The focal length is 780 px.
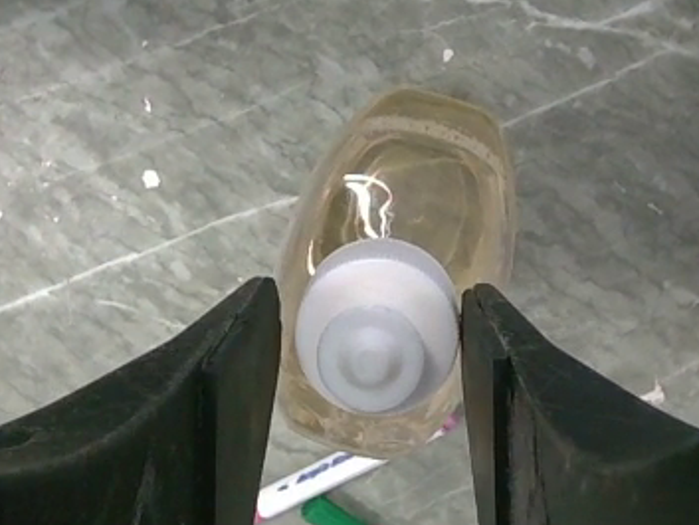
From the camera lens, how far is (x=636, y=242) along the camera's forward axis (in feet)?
1.018

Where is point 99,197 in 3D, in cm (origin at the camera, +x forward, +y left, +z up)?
(32.9, 10.3, 2.8)

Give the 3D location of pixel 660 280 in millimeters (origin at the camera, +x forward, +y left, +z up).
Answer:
(313, -127, -7)

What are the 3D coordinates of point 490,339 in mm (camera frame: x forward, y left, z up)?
(112, -20, -11)

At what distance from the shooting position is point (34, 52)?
0.319 m

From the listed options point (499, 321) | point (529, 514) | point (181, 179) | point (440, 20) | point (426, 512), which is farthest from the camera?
point (426, 512)

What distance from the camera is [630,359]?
321mm

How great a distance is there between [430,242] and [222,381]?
0.245 ft

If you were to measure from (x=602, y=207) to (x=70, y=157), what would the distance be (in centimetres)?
21.9

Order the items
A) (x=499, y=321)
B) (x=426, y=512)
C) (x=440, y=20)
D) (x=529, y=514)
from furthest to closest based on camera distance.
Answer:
(x=426, y=512) → (x=440, y=20) → (x=499, y=321) → (x=529, y=514)

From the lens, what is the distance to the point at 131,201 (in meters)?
0.328

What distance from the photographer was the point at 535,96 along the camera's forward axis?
30.1 centimetres

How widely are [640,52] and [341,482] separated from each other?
8.46 inches

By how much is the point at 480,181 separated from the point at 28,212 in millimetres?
233

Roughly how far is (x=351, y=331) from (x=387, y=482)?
0.227 meters

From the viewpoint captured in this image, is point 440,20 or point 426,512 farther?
point 426,512

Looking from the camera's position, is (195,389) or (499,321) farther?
(499,321)

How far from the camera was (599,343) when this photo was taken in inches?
12.64

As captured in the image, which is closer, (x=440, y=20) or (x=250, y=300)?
(x=250, y=300)

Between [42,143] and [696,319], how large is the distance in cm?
28.0

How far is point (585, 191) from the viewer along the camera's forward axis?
0.308 m

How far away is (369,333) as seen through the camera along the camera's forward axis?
133 millimetres

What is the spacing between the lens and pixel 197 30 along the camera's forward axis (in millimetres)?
310
